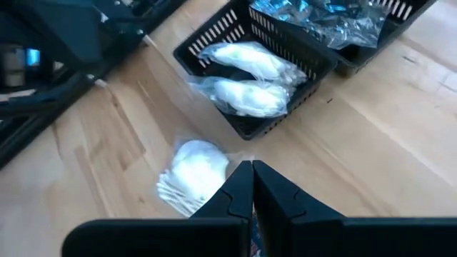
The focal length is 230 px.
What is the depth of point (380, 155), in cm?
22.0
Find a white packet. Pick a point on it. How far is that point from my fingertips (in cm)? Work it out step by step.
Where the fingertips would meet: at (256, 168), depth ~ 10.9 cm
White packet: at (254, 98), depth ~ 21.7 cm
Ahead = object depth - fingertip depth = 21.7 - 10.9 = 10.8 cm
Right of the fingertips ~ 0.9 cm
Down from the fingertips ~ -4.6 cm
Total distance = sqrt(ahead**2 + right**2 + down**2) = sqrt(10.8**2 + 0.9**2 + (-4.6)**2) = 11.8 cm
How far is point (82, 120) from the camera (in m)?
0.38
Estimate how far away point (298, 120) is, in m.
0.26
